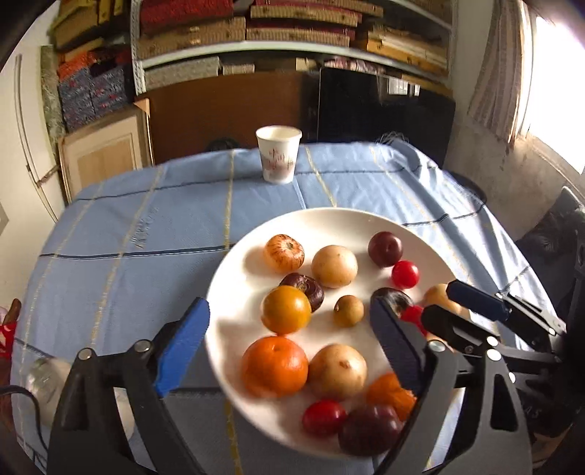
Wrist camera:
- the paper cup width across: 60 mm
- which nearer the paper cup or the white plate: The white plate
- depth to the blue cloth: 266 mm
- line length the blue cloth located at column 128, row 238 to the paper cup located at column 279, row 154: 260 mm
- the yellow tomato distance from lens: 152 mm
